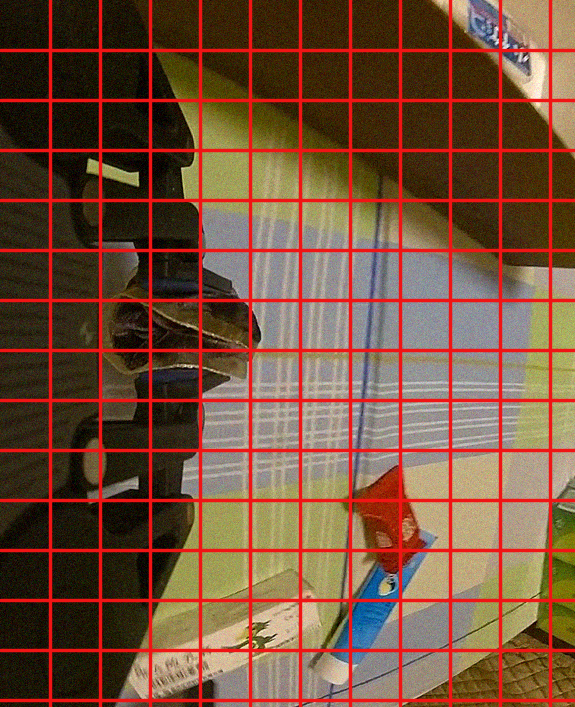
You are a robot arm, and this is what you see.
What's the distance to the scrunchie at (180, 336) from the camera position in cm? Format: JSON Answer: {"value_cm": 12.4}
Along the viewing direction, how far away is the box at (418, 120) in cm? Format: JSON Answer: {"value_cm": 17.6}
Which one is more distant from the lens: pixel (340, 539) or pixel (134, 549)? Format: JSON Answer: {"value": "pixel (340, 539)"}
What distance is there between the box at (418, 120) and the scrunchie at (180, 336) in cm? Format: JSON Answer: {"value_cm": 14.5}
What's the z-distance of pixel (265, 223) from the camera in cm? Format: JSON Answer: {"value_cm": 21.9}
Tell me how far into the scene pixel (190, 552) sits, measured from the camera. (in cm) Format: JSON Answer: {"value_cm": 22.5}
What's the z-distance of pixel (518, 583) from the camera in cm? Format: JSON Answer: {"value_cm": 40.6}
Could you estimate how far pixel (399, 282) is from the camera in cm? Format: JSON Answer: {"value_cm": 26.4}
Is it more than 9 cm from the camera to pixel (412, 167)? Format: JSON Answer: {"value": true}
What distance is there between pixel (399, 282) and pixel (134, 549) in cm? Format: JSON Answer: {"value_cm": 23.2}
